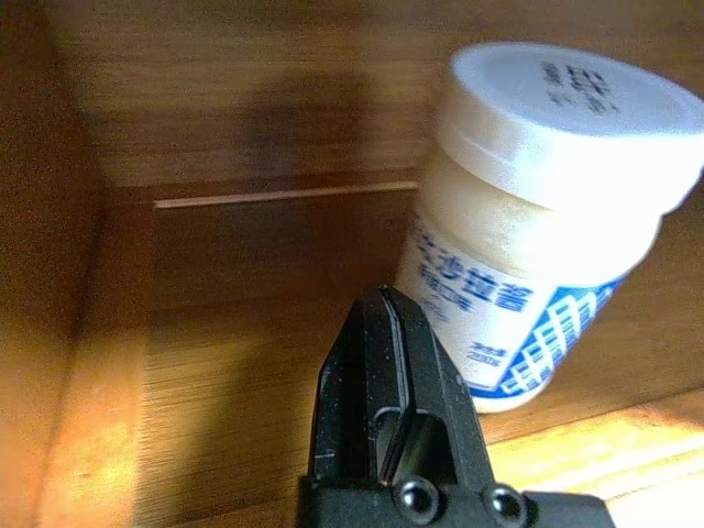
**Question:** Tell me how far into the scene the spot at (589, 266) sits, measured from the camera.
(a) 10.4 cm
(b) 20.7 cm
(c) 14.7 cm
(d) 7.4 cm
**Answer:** a

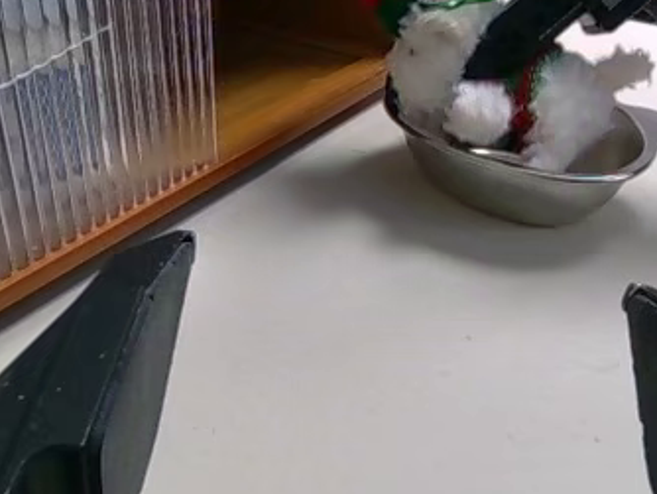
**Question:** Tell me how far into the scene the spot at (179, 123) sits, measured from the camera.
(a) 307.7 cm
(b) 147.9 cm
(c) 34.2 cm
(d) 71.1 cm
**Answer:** c

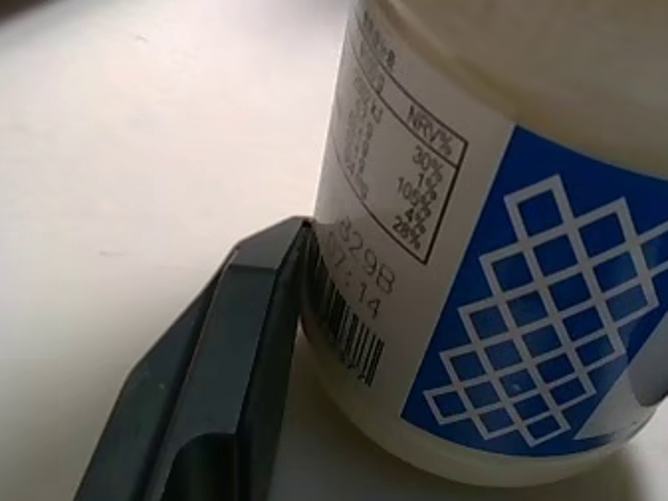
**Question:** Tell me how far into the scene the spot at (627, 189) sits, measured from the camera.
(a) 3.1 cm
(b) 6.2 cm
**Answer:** b

